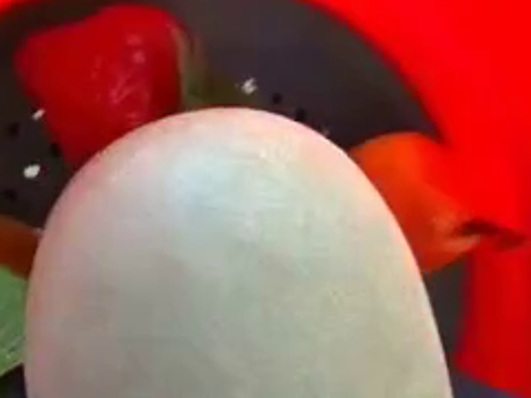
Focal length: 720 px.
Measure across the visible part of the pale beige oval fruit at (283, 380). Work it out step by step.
Actual span ≈ 4.6 cm
Opposite edges: (27, 380), (445, 380)
Span in pixels = 445 - 27 = 418 px
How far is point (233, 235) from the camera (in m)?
0.072
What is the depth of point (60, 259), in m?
0.078
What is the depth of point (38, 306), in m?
0.080
